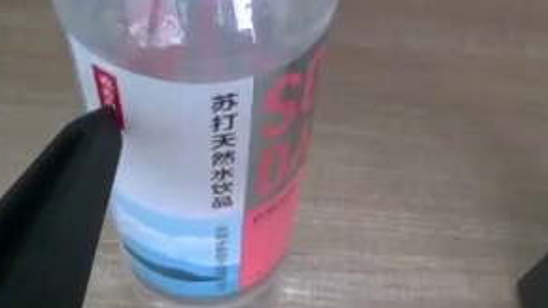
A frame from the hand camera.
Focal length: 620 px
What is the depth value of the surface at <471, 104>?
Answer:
From where the picture was taken, the surface at <471, 104> is about 302 mm away.
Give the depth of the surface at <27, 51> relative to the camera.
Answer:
The surface at <27, 51> appears at a camera distance of 296 mm.
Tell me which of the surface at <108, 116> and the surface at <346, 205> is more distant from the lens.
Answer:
Of the two, the surface at <108, 116> and the surface at <346, 205>, the farther is the surface at <346, 205>.
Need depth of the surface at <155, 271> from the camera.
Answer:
The range from the camera to the surface at <155, 271> is 181 mm.
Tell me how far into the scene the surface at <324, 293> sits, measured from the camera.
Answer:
The distance from the camera to the surface at <324, 293> comes out to 247 mm.
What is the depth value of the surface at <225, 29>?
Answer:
The camera sees the surface at <225, 29> at a depth of 110 mm.
